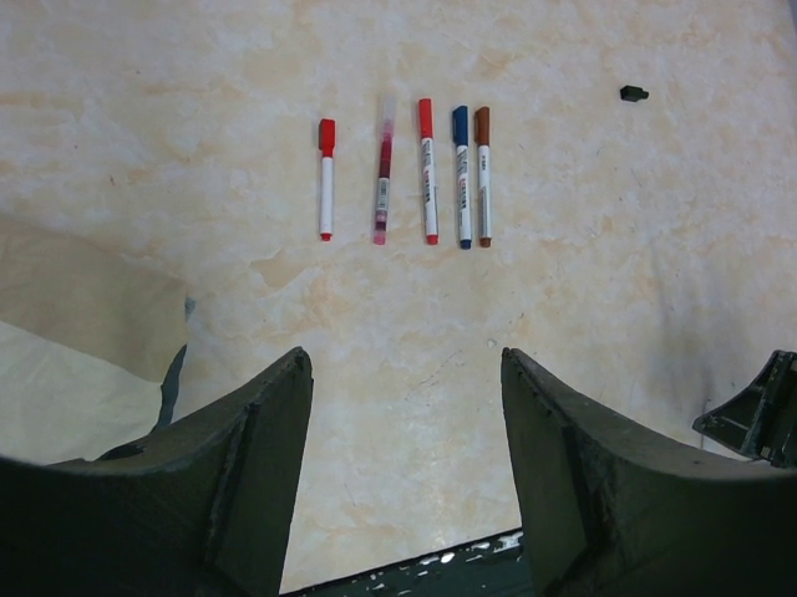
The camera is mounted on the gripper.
Does the gripper move toward the small cap located at x=482, y=115 when it travels right? Answer yes or no. yes
Is the Euclidean distance from the gripper fingertips to the red cap located at x=425, y=106 at most 0.2 m? Answer yes or no. no
